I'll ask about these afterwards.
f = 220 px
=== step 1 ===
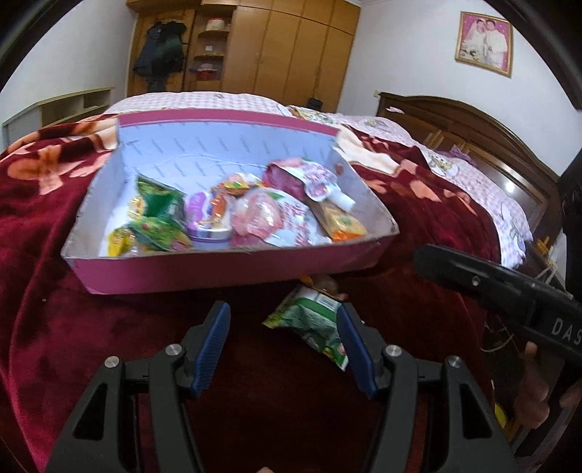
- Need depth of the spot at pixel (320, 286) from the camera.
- Roughly 17.0 cm.
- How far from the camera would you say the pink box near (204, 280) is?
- Depth: 15.1 cm.
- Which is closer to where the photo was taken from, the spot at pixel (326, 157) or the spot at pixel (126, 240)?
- Looks like the spot at pixel (126, 240).
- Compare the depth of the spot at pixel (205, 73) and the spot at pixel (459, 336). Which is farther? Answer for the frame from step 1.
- The spot at pixel (205, 73) sits farther back.
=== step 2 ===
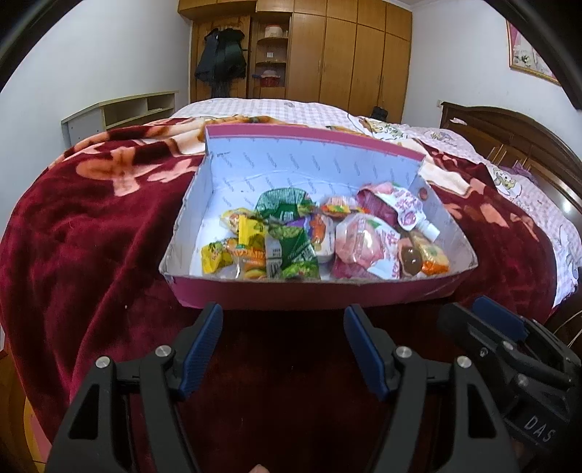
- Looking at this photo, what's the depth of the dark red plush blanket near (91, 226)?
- It's roughly 17.9 cm from the lens.
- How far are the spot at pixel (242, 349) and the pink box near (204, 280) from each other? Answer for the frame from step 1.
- Around 5.5 cm, point to point.
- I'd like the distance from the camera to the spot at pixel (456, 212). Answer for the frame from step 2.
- Roughly 28.3 cm from the viewpoint.
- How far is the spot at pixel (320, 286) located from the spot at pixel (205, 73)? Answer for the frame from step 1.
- Close to 320.4 cm.
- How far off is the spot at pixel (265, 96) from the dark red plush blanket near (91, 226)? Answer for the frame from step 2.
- Somewhere around 305.2 cm.
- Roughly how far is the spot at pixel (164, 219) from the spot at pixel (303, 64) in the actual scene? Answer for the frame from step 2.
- About 286.4 cm.
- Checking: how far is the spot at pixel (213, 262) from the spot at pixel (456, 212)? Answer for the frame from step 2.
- Just about 37.1 cm.
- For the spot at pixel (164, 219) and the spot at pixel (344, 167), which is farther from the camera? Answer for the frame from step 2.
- The spot at pixel (344, 167) is the farther one.
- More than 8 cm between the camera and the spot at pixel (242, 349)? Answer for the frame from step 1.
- yep
